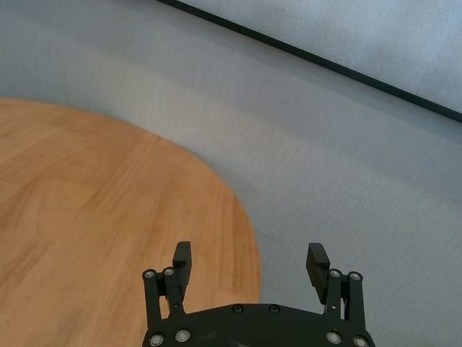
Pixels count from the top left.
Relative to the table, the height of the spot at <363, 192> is 6.5 cm.
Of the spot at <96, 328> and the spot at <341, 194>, the spot at <96, 328> is lower.
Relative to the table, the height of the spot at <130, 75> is 9.6 cm.
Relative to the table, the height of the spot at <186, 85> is 11.9 cm.
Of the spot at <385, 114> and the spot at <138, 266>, the spot at <138, 266> is lower.
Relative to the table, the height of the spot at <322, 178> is 5.8 cm.
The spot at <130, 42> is 15.5 cm above the table.
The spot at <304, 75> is 21.4 cm above the table.
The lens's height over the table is 25.3 cm.
